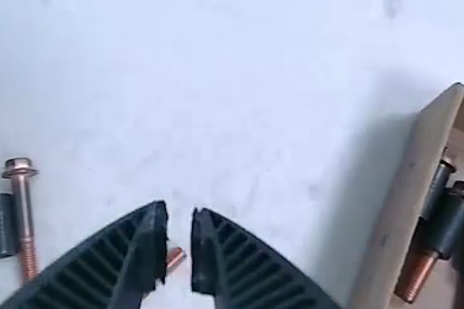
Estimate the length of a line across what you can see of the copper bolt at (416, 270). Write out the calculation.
Physical span ≈ 2.9 cm
Edges: (402, 298), (427, 251)
Apparent span = √((427 − 402)² + (298 − 251)²) = 53 px
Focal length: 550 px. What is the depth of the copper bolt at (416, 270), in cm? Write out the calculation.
Distance = focal length × physical span / apparent span = 550 × 2.9 / 53 = 30.1 cm
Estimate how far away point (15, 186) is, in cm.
32.0
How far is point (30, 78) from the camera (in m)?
0.342
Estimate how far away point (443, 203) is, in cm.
30.8
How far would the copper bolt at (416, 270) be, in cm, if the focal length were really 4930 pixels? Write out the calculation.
Distance = focal length × physical span / apparent span = 4930 × 2.9 / 53 = 269.8 cm
